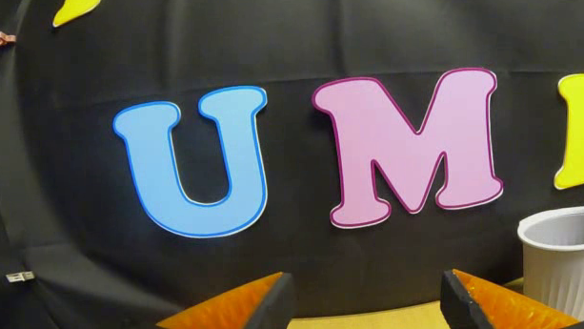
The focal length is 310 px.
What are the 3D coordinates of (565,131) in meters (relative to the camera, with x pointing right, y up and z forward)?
(0.447, 0.054, 0.351)

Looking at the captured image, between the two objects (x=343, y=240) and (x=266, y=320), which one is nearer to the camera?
(x=266, y=320)

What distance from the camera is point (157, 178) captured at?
0.433 meters

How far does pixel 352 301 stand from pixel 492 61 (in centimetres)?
48.6

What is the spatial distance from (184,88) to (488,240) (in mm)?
537

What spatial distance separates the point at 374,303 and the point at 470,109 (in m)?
0.387

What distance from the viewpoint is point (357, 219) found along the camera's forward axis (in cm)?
41.2

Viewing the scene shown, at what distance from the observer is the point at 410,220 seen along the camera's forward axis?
41.5 cm

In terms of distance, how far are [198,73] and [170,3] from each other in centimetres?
14.7

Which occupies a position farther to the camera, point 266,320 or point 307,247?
point 307,247

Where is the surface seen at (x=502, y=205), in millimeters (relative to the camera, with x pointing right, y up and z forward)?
(324, -82, 392)

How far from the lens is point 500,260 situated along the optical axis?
1.356 feet

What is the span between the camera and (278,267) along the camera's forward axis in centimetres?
44.9

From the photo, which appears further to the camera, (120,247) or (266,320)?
(120,247)

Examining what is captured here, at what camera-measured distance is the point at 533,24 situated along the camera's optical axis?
12.61 inches

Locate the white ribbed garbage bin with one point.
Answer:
(573, 257)

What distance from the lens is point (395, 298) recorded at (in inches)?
17.66

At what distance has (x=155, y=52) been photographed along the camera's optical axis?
0.396 m
